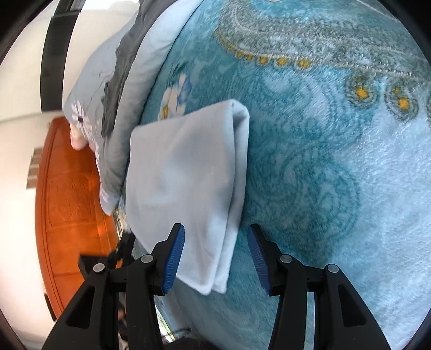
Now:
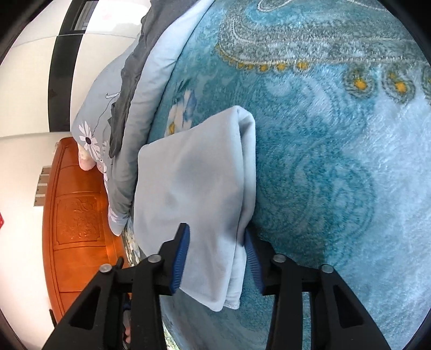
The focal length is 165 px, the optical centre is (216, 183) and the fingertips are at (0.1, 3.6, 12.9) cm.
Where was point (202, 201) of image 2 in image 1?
[193, 189]
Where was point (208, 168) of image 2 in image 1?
[200, 157]
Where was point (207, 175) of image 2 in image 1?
[199, 164]
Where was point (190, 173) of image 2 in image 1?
[183, 161]
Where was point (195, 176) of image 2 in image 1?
[187, 164]
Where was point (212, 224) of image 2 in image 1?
[203, 213]
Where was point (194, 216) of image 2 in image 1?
[185, 204]
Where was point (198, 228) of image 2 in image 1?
[189, 215]
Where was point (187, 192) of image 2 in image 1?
[179, 179]
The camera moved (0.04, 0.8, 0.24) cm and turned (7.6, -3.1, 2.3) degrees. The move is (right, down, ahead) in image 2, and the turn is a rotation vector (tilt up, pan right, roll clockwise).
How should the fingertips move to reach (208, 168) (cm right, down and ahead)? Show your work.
Match in image 1: (200, 157)
Lens distortion: small
Corrected for the turn = (200, 157) rotated by (-7.6, 3.1, -2.3) degrees = (209, 180)
Disparity in y = 180 - 168 = 12 px
Pixels from centre = 180 - 183 = -3 px
Depth = (focal length × move down - pixels from centre × move ahead) / disparity = (165 × 0.8 - (-3) × 0.24) / 12 = (132 - (-0.72)) / 12 = 132.72 / 12 = 11.1 cm
Right of the camera = (x - centre x) × depth / focal length = (208 - 216) × 11.1 / 165 = -0.5 cm
Down from the camera = (y - centre y) × depth / focal length = (168 - 183) × 11.1 / 165 = -1.0 cm
From the fingertips = (right, down, depth) - fingertips = (-0.5, -1.0, 11.1) - (0.1, 3.6, 12.9) = (-0.6, -4.6, -1.8) cm
Between the fingers? no
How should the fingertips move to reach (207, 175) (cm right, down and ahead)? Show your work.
Match in image 1: (199, 164)
Lens distortion: too large to triangulate
Estimated depth ≈ 12.1 cm
Right of the camera = (x - centre x) × depth / focal length = (207 - 216) × 12.1 / 165 = -0.7 cm
Down from the camera = (y - centre y) × depth / focal length = (175 - 183) × 12.1 / 165 = -0.6 cm
From the fingertips = (right, down, depth) - fingertips = (-0.7, -0.6, 12.1) - (0.1, 3.6, 12.9) = (-0.8, -4.2, -0.8) cm
Between the fingers? no
